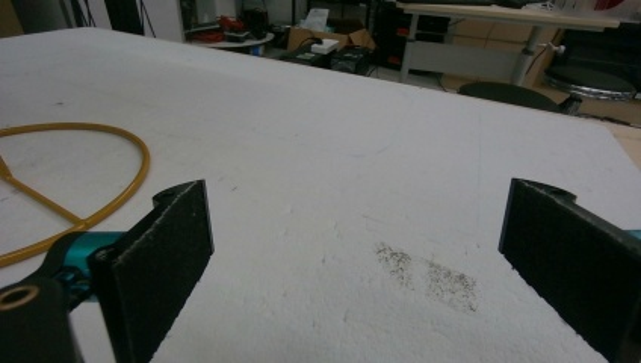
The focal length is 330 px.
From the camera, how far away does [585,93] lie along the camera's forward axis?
122.5 centimetres

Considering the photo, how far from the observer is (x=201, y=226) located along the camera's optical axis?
8.7 centimetres

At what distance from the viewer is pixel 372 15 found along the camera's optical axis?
2585 millimetres

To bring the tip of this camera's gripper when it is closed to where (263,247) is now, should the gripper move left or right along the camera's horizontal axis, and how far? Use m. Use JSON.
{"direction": "left", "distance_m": 0.038}

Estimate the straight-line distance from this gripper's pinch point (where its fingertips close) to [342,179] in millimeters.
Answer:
115

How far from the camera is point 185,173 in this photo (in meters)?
0.222

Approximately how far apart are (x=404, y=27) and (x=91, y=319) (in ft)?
8.960

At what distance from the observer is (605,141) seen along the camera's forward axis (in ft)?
0.982

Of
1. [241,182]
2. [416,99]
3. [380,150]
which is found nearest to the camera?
[241,182]

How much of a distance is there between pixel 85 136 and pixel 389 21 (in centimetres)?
262.6

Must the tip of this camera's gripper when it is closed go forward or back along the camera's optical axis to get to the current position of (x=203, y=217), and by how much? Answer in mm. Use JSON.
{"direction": "back", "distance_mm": 24}

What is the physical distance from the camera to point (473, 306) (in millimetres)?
147

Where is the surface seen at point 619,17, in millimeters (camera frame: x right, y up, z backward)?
(1046, 573, -1147)

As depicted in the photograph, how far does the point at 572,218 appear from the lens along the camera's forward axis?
2.88 inches

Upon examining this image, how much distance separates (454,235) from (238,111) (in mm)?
222

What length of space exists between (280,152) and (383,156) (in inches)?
3.14

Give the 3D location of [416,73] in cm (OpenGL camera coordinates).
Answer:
(76.5, 85.4, -260.1)

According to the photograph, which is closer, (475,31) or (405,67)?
(405,67)

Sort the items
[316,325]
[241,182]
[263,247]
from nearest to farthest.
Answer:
[316,325] → [263,247] → [241,182]

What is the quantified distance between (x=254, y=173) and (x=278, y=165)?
1.9 centimetres

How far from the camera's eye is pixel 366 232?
184 millimetres

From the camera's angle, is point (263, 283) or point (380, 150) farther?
point (380, 150)

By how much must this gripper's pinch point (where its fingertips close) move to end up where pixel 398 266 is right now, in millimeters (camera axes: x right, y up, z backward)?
(30, -36, -52)

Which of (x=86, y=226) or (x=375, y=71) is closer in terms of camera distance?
(x=86, y=226)

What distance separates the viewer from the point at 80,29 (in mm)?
567

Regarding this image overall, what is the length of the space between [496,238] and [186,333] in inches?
6.47

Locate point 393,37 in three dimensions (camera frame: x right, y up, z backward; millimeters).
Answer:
(568, 1109, -2523)
